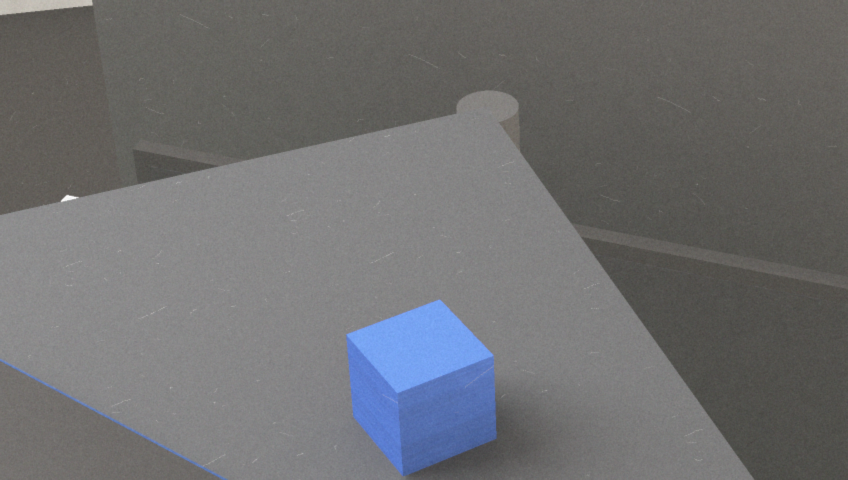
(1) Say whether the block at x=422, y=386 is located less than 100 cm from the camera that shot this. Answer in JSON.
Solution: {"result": true}
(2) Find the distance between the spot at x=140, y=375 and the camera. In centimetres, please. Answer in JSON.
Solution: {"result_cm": 57.0}
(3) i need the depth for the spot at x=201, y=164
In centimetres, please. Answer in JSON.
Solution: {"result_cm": 95.4}
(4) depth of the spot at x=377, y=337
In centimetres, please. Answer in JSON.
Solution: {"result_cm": 53.4}
